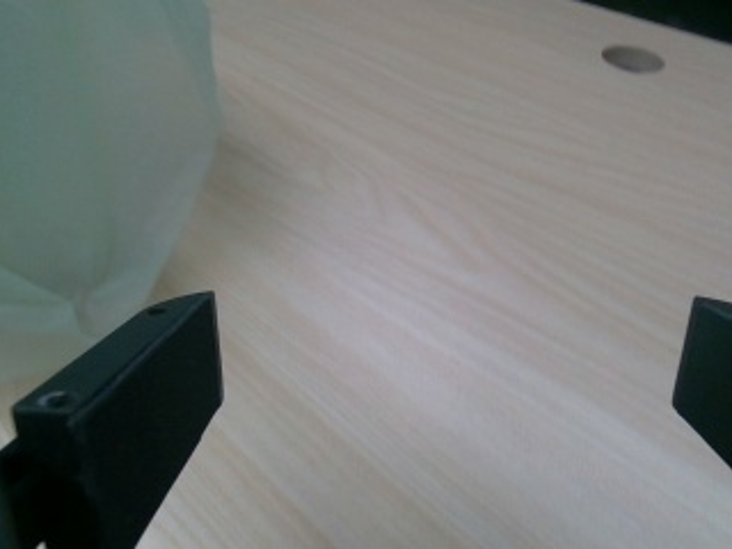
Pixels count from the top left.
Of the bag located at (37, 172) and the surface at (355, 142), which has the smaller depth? The bag located at (37, 172) is the nearer one.
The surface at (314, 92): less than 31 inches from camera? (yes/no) Yes
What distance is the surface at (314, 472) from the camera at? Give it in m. It's roughly 0.176 meters from the lens.
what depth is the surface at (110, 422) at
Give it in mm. About 63 millimeters.
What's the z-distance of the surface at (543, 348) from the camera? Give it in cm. It's 20.7 centimeters away.
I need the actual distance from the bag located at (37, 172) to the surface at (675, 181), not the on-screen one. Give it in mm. Approximately 309 millimeters.
